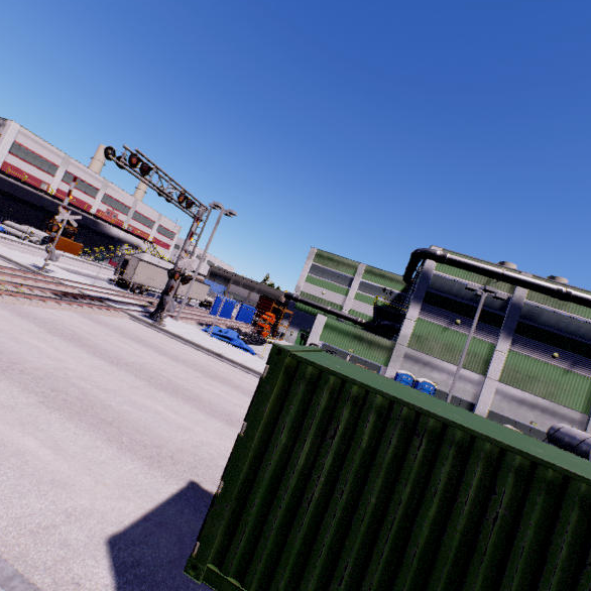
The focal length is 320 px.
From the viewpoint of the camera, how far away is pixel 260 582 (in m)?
3.14

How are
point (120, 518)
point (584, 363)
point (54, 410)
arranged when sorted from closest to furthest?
point (120, 518) < point (54, 410) < point (584, 363)

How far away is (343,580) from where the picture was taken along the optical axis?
9.67ft

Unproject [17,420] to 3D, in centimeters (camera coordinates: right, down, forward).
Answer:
(-562, 253, 671)

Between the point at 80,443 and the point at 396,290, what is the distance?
44.4 m

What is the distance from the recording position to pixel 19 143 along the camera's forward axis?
47656 millimetres

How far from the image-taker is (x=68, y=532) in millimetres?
4666

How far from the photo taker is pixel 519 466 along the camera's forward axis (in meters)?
2.76

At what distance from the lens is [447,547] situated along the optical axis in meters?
2.78

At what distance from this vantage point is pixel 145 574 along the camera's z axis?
4.46 m

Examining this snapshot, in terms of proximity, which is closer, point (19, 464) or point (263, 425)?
point (263, 425)

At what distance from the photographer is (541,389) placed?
2691cm

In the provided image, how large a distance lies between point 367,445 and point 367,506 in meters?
0.53

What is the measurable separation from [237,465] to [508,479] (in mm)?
2491

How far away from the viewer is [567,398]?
26.3 metres

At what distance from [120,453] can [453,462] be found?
22.0 feet

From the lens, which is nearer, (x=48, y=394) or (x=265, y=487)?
(x=265, y=487)

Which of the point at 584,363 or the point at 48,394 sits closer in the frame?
the point at 48,394

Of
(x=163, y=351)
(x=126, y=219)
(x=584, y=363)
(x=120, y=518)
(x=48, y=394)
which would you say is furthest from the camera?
(x=126, y=219)

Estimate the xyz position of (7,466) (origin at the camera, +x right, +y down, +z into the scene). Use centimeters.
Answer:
(-470, 280, 543)

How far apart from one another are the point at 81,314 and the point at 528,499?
1996 centimetres

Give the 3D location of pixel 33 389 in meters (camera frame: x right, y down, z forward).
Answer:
(-6.40, 2.31, 8.10)

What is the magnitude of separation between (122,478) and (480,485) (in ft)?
20.2
